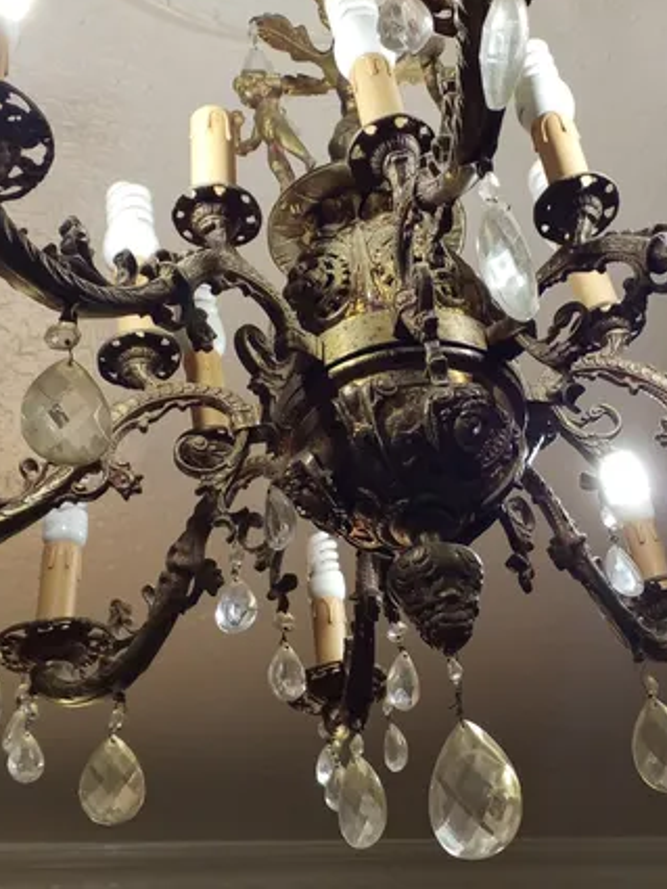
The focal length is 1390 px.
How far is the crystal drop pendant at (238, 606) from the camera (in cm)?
92.3
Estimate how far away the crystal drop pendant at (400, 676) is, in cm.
96.4
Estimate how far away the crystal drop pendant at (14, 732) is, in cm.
109.5
